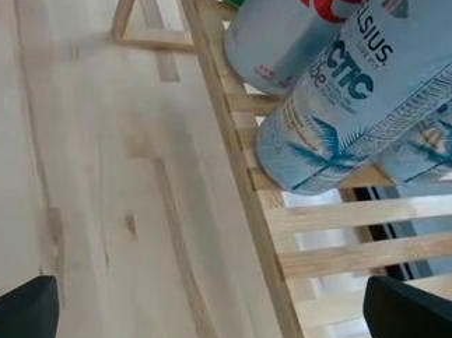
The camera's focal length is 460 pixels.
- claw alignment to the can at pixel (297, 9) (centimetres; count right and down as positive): (4.9, -7.6)
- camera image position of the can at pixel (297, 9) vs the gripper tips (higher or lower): higher
